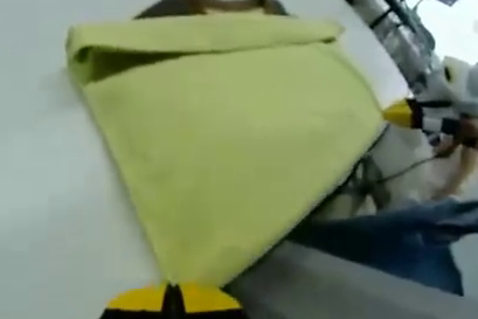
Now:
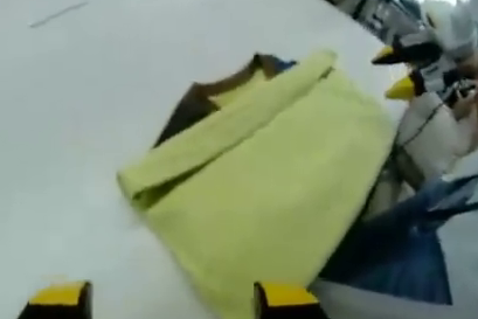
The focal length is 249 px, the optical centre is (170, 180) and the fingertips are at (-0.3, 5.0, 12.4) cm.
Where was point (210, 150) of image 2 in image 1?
[185, 44]
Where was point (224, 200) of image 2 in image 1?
[188, 97]
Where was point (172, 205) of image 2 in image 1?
[122, 83]
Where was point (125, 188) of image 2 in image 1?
[72, 45]
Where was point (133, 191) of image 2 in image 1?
[79, 45]
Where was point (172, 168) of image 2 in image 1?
[136, 42]
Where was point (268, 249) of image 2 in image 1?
[229, 173]
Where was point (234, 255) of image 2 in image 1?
[185, 163]
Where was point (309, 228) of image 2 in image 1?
[282, 170]
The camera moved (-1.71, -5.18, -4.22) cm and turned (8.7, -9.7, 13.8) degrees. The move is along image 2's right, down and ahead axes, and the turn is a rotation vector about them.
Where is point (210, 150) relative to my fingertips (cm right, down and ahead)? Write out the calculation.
In image 1: (185, 44)
Lens distortion: too large to triangulate
Estimated depth ~ 22.4 cm
Right of the camera = (x - centre x) * depth / focal length = (210 - 170) * 22.4 / 249 = 3.6 cm
Down from the camera = (y - centre y) * depth / focal length = (150 - 180) * 22.4 / 249 = -2.7 cm
Offset = (right, down, depth) - fingertips = (3.6, -2.7, 22.4) - (-0.3, 5.0, 12.4) = (3.9, -7.7, 10.0) cm
Between the fingers? no
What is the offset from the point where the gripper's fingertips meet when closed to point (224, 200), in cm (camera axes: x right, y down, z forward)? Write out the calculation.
In image 1: (188, 97)
Lens distortion: small
With the camera's turn undone = (188, 97) rotated by (-8.7, 9.7, -13.8) degrees = (214, 129)
Parallax in y = 129 - 200 = -71 px
Pixels from centre = 129 - 180 = -51 px
Depth = (focal length * move down - pixels from centre * move ahead) / parallax = (249 * (-5.18) - (-51) * (-4.22)) / (-71) = (-1289.82 - 215.22) / (-71) = -1505.04 / (-71) = 21.2 cm
Right of the camera = (x - centre x) * depth / focal length = (224 - 170) * 21.2 / 249 = 4.6 cm
Down from the camera = (y - centre y) * depth / focal length = (200 - 180) * 21.2 / 249 = 1.7 cm
Offset = (right, down, depth) - fingertips = (4.6, 1.7, 21.2) - (-0.3, 5.0, 12.4) = (4.9, -3.3, 8.8) cm
Between the fingers? no
